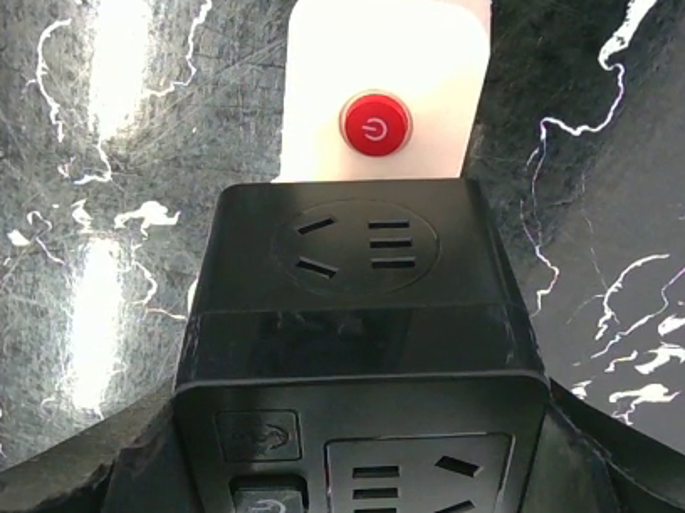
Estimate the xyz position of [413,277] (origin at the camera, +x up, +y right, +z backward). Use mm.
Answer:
(-4, 13, -115)

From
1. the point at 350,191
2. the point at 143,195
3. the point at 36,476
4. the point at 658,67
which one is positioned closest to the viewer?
the point at 36,476

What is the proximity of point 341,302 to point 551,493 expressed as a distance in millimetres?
44

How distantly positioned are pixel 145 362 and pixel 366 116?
161mm

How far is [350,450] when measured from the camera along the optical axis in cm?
10.5

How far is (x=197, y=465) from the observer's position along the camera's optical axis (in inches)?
4.25

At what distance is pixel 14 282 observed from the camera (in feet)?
0.828

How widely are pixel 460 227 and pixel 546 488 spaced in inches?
2.04

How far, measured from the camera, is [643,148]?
18.2 centimetres

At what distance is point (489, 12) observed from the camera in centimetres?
15.4

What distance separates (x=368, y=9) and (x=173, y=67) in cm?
7.2

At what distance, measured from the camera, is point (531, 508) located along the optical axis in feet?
0.346

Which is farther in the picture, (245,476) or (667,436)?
(667,436)

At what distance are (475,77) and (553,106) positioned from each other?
0.041 metres

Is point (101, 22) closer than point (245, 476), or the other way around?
point (245, 476)

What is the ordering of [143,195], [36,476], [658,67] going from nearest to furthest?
[36,476] < [658,67] < [143,195]

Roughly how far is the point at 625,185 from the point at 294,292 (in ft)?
0.401

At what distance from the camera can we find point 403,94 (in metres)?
0.153

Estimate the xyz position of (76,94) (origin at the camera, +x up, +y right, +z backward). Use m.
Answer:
(0.048, -0.079, -0.200)

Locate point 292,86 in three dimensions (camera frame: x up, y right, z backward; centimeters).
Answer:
(4.0, -1.1, -15.7)

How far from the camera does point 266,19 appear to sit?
178 mm

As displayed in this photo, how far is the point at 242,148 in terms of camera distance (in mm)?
202

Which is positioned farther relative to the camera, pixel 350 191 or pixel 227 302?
pixel 350 191
